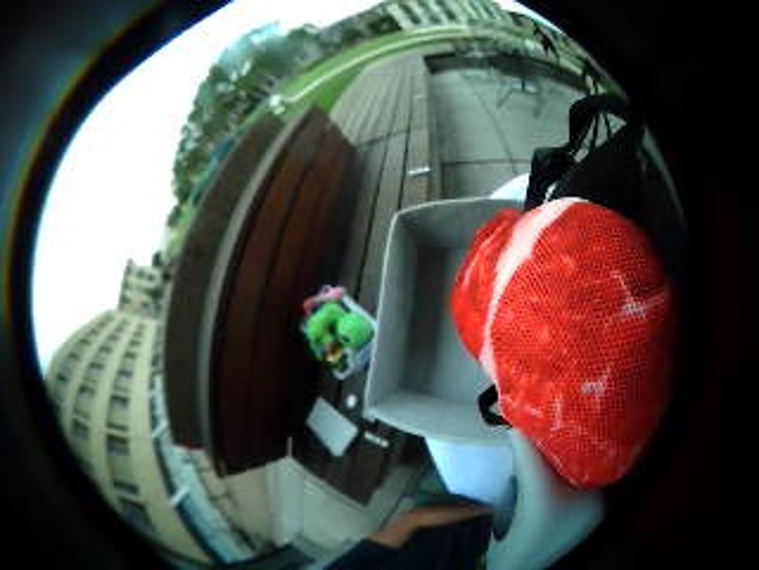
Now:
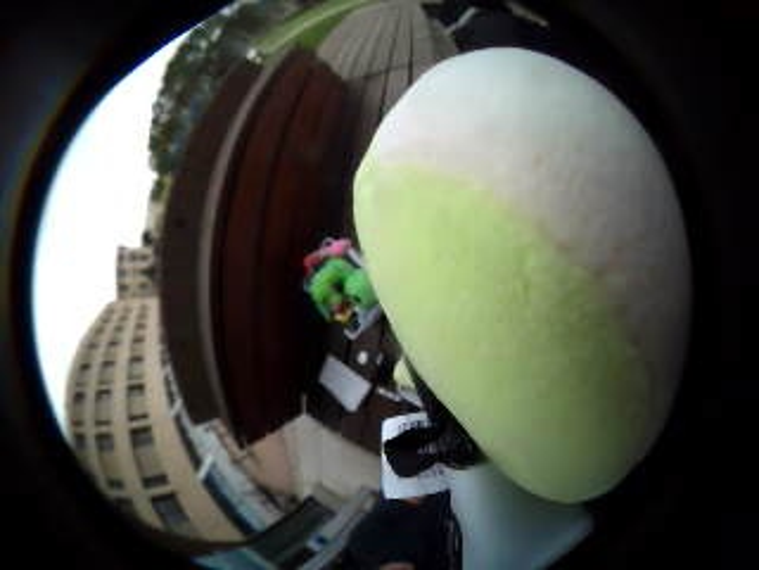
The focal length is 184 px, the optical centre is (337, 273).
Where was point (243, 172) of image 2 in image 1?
[259, 219]
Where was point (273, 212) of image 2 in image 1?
[281, 257]
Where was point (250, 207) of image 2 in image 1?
[261, 250]
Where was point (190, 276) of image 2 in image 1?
[197, 303]
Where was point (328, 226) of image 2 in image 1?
[328, 276]
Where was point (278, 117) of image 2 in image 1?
[294, 175]
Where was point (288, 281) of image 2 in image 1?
[287, 321]
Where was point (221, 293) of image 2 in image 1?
[224, 322]
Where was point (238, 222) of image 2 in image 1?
[249, 261]
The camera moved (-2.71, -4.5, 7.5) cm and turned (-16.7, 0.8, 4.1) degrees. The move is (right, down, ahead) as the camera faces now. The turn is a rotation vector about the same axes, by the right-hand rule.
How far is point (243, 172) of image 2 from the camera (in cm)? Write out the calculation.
Same point in image 1: (259, 219)
Lens distortion: too large to triangulate
Depth by eye ≈ 66.1 cm
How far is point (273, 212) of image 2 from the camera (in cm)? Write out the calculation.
Same point in image 1: (281, 257)
Lens distortion: small
Without the rotation = (281, 257) rotated by (16.7, -0.8, -4.1) degrees = (271, 204)
Disparity in y = 204 - 212 = -8 px, too small to triangulate
Depth by eye ≈ 79.5 cm
